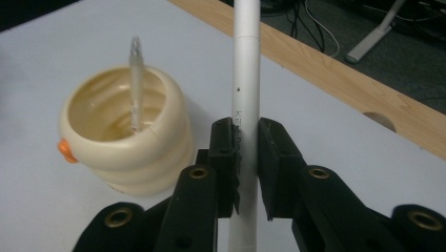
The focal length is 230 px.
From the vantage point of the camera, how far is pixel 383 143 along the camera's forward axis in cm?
27.4

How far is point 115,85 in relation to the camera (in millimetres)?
222

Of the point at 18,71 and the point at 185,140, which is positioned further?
the point at 18,71

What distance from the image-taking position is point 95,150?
16.2 centimetres

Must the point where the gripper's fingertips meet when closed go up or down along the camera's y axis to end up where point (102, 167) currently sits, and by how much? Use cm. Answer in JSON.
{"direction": "down", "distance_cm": 2.5}

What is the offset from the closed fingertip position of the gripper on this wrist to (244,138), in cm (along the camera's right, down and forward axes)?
(0.0, -0.1, -1.7)

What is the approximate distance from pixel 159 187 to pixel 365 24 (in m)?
1.721

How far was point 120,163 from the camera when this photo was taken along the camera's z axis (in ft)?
0.554

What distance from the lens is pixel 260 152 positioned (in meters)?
0.094

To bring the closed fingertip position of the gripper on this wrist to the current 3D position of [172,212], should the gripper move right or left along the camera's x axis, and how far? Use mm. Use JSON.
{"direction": "left", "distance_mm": 21}

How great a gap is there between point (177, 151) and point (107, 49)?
263 millimetres

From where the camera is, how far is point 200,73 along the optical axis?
1.113 feet

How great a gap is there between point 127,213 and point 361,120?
0.312m

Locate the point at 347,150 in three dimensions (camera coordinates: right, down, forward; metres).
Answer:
(0.147, 0.029, 0.269)

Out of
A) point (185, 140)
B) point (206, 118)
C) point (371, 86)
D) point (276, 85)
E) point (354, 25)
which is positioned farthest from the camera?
point (354, 25)

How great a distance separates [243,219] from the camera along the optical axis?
0.091 meters

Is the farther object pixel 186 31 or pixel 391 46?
pixel 391 46

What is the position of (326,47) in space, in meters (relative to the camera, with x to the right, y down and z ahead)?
(0.609, -0.459, 1.334)

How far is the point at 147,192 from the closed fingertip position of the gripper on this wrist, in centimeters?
14.9

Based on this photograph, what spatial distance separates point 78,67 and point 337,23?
1.571m

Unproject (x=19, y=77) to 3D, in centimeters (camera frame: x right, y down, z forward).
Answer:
(-29.9, -7.2, 33.4)

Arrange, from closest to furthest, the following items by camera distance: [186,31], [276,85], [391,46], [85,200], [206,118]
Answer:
[85,200] < [206,118] < [276,85] < [186,31] < [391,46]

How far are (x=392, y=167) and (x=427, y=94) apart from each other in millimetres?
1217

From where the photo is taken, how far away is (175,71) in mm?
340

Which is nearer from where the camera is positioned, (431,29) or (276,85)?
(276,85)

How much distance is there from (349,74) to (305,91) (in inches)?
4.12

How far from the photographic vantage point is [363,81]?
36.0 cm
